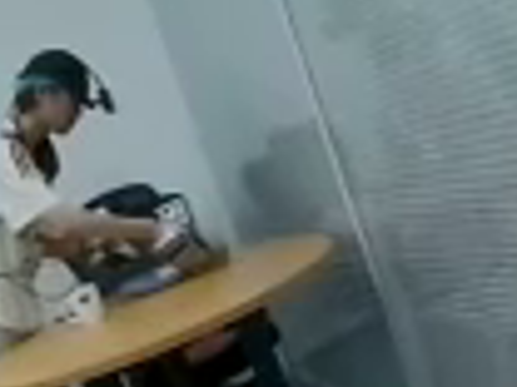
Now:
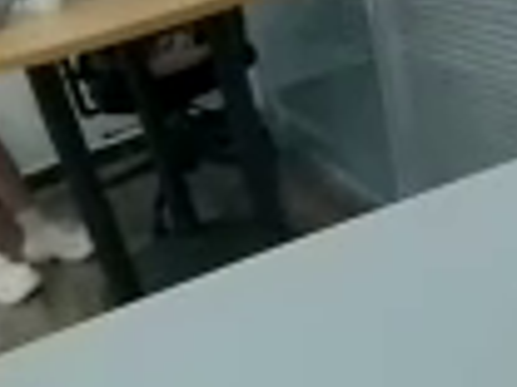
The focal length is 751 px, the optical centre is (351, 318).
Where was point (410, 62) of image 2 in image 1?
[419, 322]
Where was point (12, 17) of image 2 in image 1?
[61, 332]
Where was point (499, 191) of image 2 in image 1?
out of view
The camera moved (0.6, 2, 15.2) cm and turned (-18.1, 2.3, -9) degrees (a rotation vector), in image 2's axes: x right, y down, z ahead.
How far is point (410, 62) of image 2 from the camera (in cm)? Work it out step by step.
In image 1: (419, 322)
Lens distortion: too large to triangulate
Depth by eye ≈ 176.9 cm
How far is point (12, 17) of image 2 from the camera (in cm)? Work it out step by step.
In image 1: (61, 332)
Lens distortion: too large to triangulate
Depth by eye ≈ 171.4 cm
